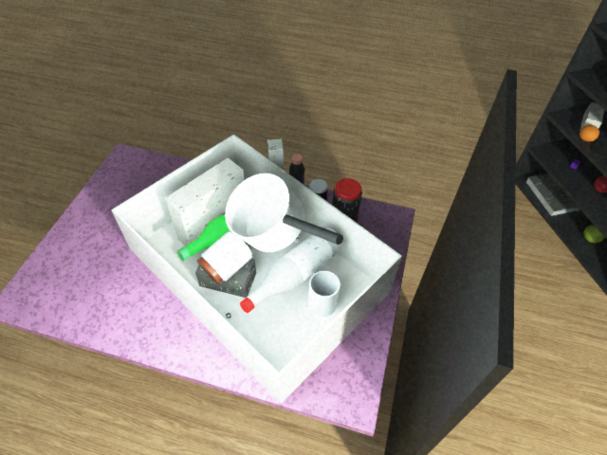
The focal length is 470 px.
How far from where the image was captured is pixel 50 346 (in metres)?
1.76

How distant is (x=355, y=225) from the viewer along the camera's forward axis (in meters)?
1.15

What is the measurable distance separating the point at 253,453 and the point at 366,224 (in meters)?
0.86

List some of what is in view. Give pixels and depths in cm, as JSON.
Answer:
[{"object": "box", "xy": [203, 199], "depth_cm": 118.3}, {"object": "jar", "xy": [347, 197], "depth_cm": 124.0}, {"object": "bottle", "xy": [292, 269], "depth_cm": 106.2}]

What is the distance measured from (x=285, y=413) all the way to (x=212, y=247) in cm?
81.1

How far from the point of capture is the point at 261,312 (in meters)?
1.18

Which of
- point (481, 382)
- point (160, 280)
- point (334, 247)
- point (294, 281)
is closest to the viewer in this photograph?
point (481, 382)

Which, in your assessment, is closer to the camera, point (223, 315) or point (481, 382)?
point (481, 382)

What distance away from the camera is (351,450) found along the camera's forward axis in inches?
61.28

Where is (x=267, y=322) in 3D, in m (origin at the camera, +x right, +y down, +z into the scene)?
(-0.089, 0.238, 1.161)

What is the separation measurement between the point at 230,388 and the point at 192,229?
415 mm

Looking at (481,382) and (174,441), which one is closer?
(481,382)

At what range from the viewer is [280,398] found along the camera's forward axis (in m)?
1.02

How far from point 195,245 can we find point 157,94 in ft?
6.03

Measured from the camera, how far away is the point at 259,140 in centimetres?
248.2

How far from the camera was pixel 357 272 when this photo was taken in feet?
4.12

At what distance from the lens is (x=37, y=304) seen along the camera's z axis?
1.19 metres

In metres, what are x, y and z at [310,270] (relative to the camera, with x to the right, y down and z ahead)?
(0.017, 0.102, 1.097)
